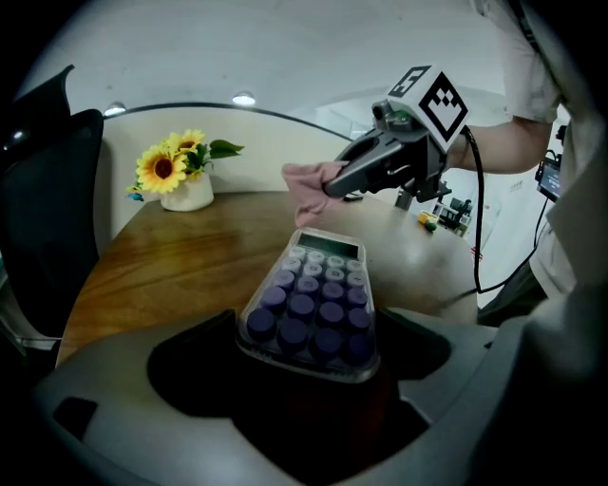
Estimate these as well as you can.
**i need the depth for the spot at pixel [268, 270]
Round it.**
16 cm.

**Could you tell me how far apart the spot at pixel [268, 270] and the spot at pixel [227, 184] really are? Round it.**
39 cm.

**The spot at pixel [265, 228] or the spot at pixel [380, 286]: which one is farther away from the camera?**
The spot at pixel [265, 228].

